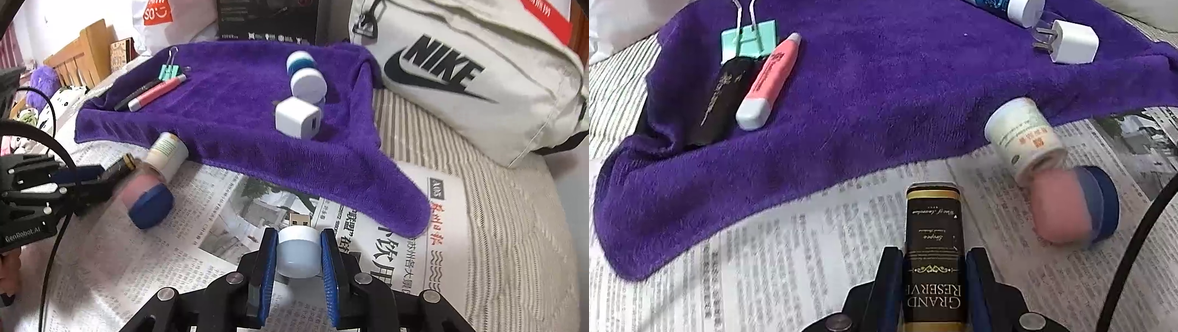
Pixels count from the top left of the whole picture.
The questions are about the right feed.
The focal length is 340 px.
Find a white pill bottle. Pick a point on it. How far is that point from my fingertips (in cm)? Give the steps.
Where the fingertips would meet: at (932, 260), depth ≈ 13.1 cm
White pill bottle: at (1022, 142), depth ≈ 14.2 cm
Ahead = object depth - fingertip depth = 14.2 - 13.1 = 1.1 cm
Right of the fingertips ≈ 3.8 cm
Down from the fingertips ≈ -4.7 cm
Distance = √(ahead² + right² + down²) = √(1.1² + 3.8² + (-4.7)²) = 6.1 cm
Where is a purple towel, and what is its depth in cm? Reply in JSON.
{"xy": [884, 76], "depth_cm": 19.5}
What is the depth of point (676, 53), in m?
0.168
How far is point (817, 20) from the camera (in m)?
0.243
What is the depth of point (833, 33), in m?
0.229
